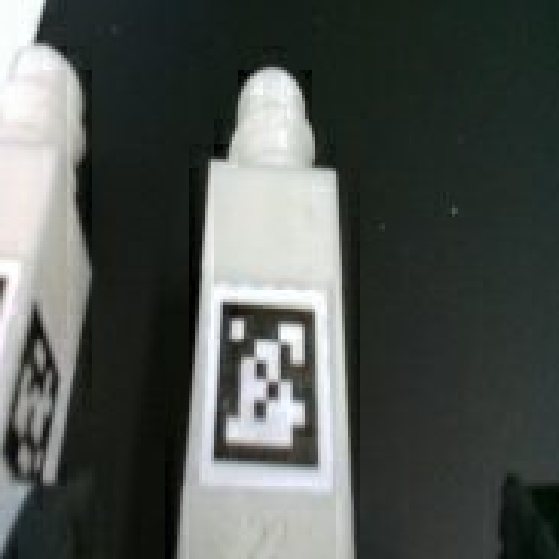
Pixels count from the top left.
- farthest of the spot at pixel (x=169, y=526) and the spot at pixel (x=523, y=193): spot at pixel (x=523, y=193)
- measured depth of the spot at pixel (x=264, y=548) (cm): 8
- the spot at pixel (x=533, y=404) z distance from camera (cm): 13
